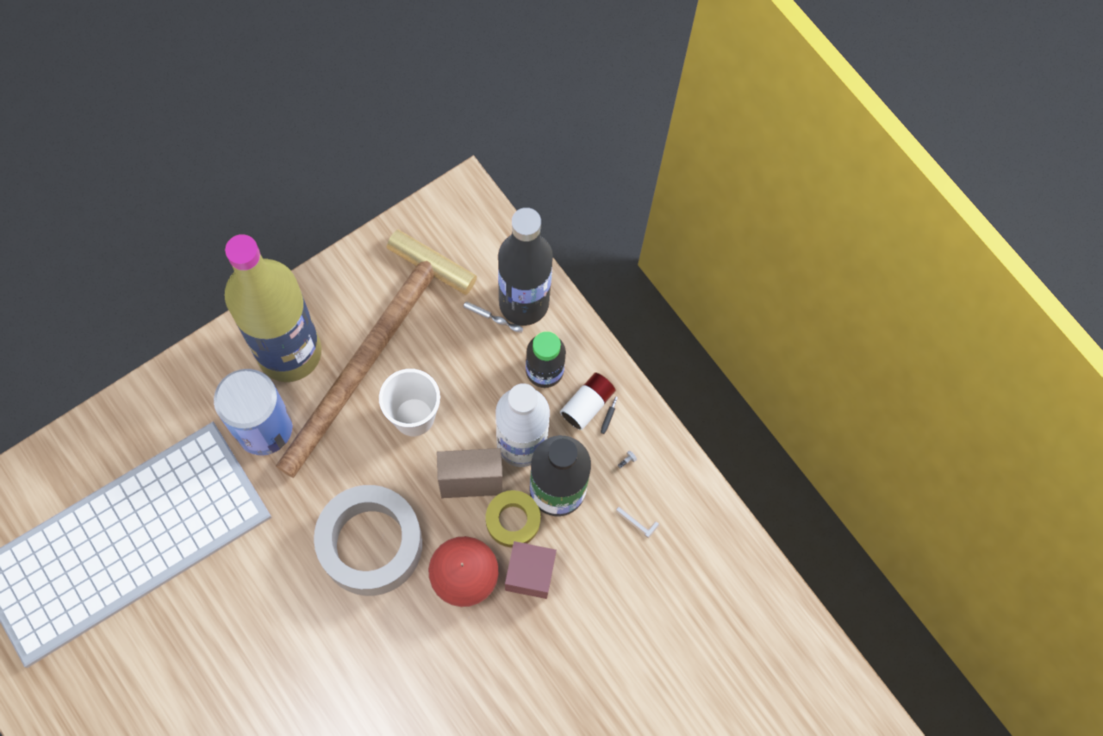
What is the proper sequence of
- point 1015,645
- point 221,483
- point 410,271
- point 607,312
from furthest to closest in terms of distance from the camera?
point 607,312 > point 1015,645 > point 410,271 > point 221,483

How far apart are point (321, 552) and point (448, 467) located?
166mm

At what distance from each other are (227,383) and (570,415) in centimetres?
37.9

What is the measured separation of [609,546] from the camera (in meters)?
1.551

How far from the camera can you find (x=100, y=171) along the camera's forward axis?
2.629 metres

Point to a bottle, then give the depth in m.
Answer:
(525, 271), 1.486 m

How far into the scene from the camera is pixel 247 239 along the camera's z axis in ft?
4.364

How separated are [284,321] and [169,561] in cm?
30.6

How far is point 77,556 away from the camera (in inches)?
59.73

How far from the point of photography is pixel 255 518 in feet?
5.039

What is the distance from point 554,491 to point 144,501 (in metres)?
0.462

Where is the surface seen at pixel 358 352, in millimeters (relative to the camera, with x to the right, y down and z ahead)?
(-222, -17, 1590)

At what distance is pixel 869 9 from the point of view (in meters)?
2.788

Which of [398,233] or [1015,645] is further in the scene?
[1015,645]

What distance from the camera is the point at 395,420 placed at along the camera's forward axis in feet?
5.181

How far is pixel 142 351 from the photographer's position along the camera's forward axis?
2.520 meters

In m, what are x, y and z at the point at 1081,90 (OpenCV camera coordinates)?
(1.048, -0.548, 2.744)

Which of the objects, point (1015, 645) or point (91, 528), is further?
point (1015, 645)
